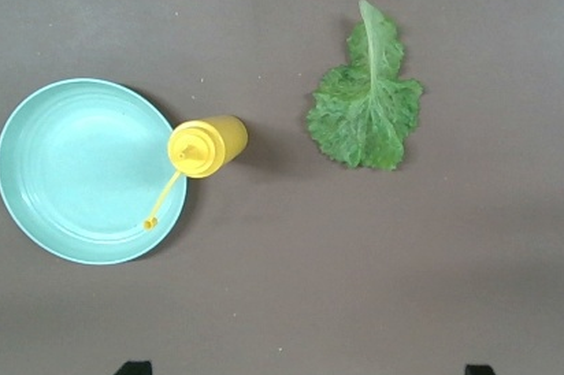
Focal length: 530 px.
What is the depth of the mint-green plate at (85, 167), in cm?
57.1
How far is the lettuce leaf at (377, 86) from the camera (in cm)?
55.8
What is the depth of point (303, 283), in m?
0.608
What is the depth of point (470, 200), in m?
0.594
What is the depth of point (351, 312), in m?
0.615
